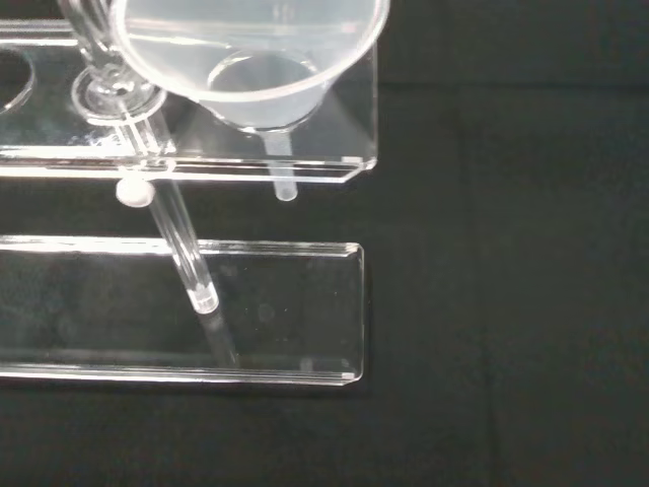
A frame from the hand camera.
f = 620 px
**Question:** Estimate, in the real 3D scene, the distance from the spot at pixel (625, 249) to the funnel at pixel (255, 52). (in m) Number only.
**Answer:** 0.295

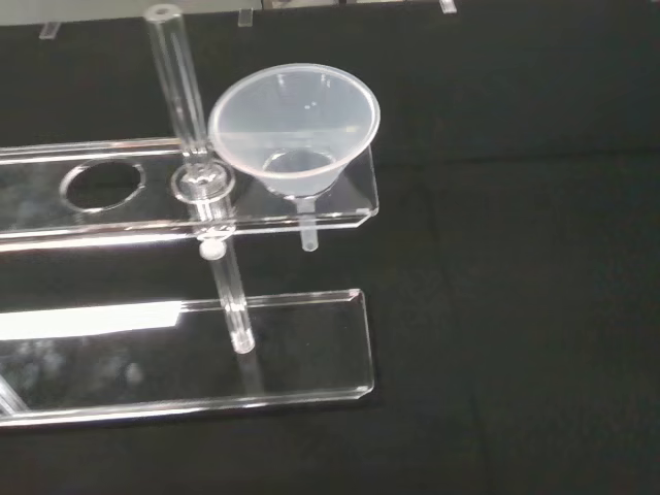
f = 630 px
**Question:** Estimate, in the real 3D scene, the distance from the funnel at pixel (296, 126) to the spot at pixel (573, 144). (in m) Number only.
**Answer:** 0.393

